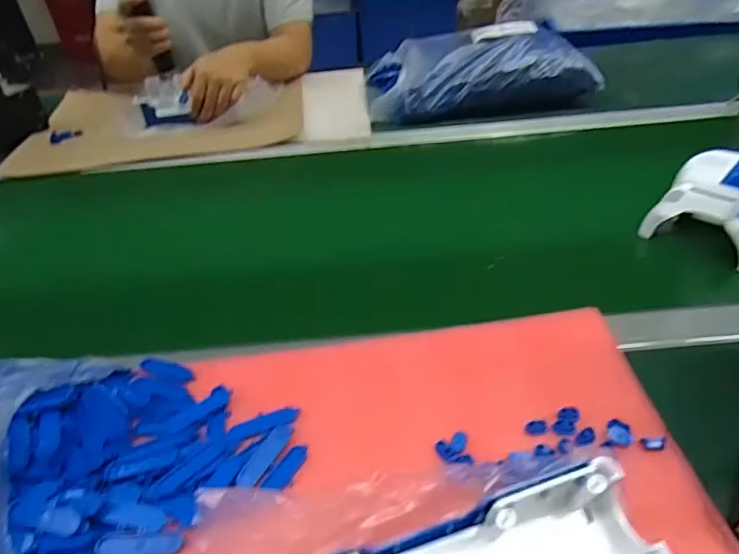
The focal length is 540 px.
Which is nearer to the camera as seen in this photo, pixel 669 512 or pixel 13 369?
pixel 669 512

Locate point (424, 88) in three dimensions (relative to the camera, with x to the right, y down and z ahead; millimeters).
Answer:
(89, -304, 872)

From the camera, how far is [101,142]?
0.93 metres

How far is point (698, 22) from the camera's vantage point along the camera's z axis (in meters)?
1.17

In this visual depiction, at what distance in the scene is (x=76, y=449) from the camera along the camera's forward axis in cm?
41.4

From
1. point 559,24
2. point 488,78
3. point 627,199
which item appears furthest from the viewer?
point 559,24

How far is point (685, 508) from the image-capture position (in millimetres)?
358

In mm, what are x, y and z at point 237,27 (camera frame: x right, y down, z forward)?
(-291, -551, 1194)

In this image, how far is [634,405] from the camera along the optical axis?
41.8 cm

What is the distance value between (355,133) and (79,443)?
0.62 metres

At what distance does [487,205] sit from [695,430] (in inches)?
13.45

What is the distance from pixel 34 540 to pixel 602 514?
14.01 inches

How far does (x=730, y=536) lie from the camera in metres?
0.34

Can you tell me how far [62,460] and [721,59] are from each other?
119.8 cm

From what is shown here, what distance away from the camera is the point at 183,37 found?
1223mm

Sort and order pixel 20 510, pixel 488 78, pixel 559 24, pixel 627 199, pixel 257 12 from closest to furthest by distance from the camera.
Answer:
pixel 20 510
pixel 627 199
pixel 488 78
pixel 257 12
pixel 559 24

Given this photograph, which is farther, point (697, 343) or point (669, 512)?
point (697, 343)

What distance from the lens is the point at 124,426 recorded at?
0.43 metres

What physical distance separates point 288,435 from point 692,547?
28.2 centimetres

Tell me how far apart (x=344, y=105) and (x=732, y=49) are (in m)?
0.76

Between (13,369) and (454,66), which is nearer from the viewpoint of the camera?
(13,369)

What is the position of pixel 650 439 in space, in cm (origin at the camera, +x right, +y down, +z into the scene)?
(20.4, 11.8, 39.2)

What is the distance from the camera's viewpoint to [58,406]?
437mm
